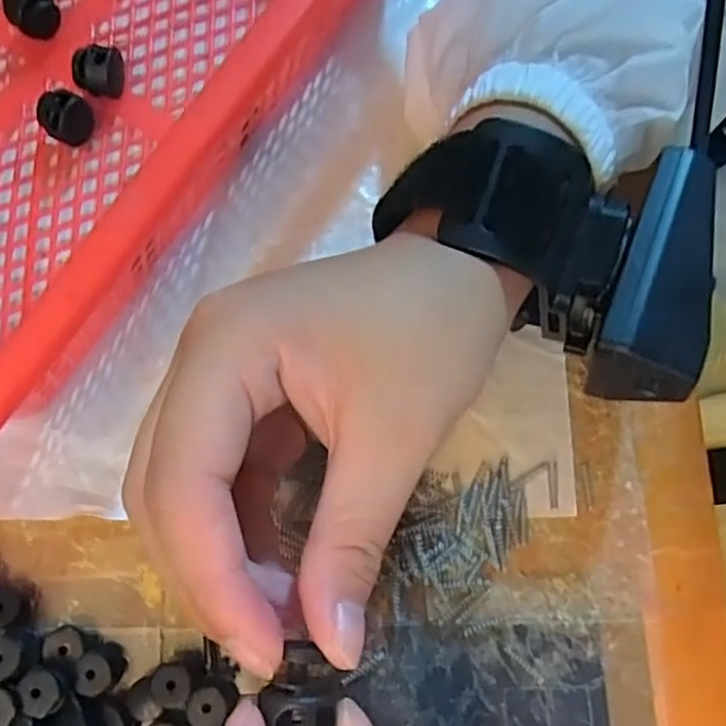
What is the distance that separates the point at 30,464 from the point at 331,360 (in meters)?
0.130

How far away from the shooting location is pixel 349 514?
14.8cm

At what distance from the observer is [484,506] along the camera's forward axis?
8.69 inches

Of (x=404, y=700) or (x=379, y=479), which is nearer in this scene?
(x=379, y=479)

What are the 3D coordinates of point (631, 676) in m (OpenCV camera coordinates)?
(0.088, 0.104, 0.208)

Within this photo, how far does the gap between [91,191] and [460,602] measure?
201mm

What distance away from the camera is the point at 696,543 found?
0.225 meters

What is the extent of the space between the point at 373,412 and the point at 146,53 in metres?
0.194

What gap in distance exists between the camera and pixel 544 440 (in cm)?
23.5

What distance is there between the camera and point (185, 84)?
27.5 centimetres

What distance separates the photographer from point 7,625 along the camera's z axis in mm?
194

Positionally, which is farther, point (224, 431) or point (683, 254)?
point (683, 254)

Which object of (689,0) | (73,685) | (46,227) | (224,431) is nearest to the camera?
(224,431)

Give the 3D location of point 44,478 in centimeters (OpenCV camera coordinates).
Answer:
(-10.9, 4.1, 21.9)

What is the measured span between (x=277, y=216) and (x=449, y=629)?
16.1cm

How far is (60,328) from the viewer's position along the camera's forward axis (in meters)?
0.163

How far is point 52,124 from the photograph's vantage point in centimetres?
24.8

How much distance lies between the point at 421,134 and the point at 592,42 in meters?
0.065

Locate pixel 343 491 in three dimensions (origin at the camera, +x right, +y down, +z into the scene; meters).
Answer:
(-0.005, 0.031, 0.150)

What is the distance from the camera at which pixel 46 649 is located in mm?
193

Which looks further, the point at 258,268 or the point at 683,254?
the point at 258,268

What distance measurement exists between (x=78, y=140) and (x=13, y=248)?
4.6 centimetres

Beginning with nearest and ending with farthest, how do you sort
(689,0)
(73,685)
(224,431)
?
(224,431) < (73,685) < (689,0)
